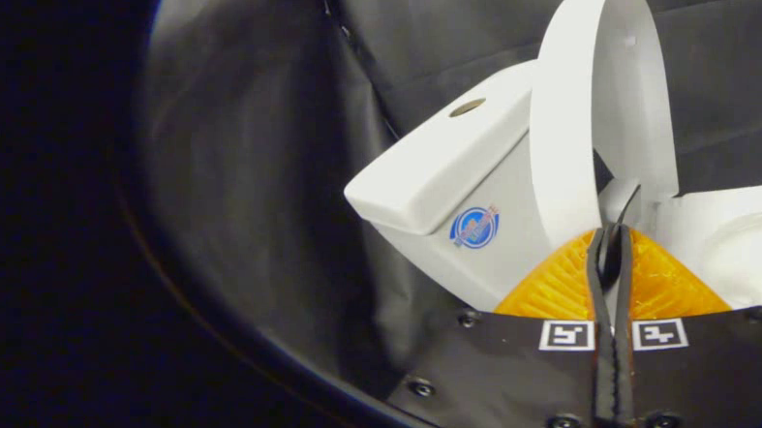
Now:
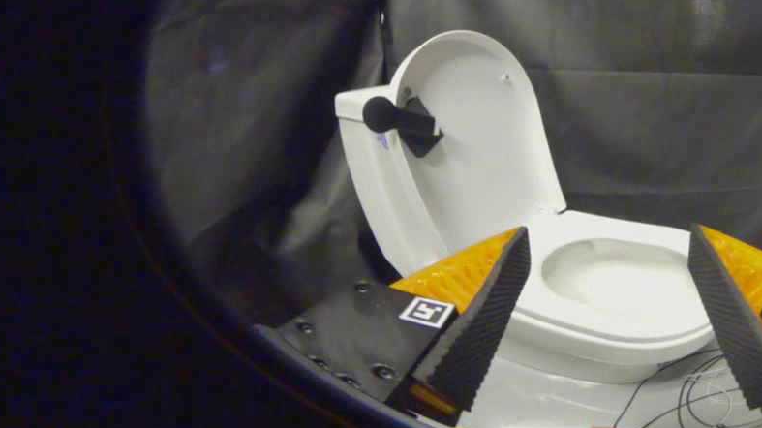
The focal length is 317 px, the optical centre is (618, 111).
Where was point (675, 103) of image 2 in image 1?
[744, 34]
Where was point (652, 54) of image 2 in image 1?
out of view
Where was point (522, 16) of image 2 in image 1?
out of view
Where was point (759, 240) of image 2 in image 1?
out of view
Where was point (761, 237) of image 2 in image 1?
out of view
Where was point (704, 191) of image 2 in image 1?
out of view
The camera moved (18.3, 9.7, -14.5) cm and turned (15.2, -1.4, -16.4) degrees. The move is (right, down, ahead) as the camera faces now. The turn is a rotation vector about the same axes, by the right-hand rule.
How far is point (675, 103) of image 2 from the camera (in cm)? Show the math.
Same point in image 1: (744, 34)
Lens distortion: too large to triangulate
Estimated depth ≈ 85.5 cm
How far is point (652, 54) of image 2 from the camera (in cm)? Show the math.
Same point in image 1: out of view, so can't triangulate
Estimated depth ≈ 83.4 cm
